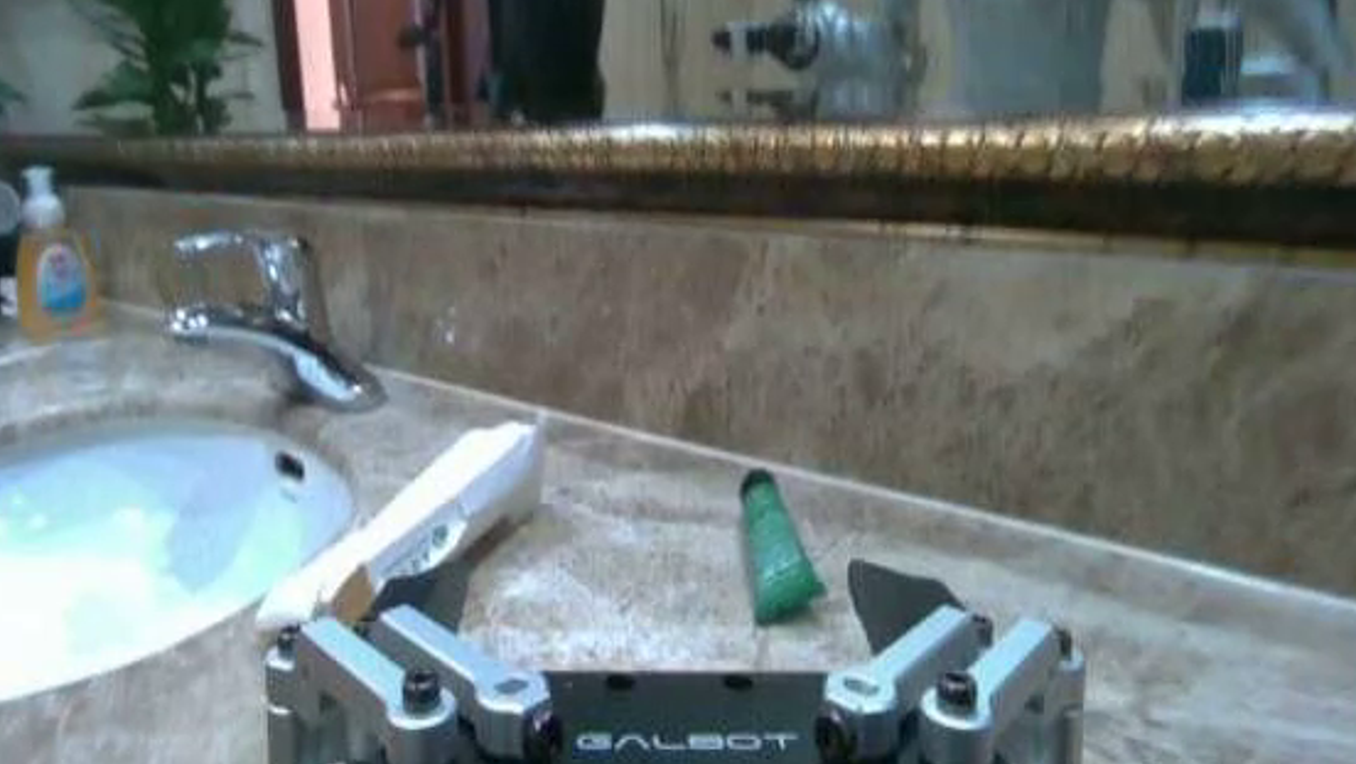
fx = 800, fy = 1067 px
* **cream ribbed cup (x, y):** Cream ribbed cup not visible.
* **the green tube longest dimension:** 80 millimeters.
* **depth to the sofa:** No sofa in view.
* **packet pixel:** (413, 517)
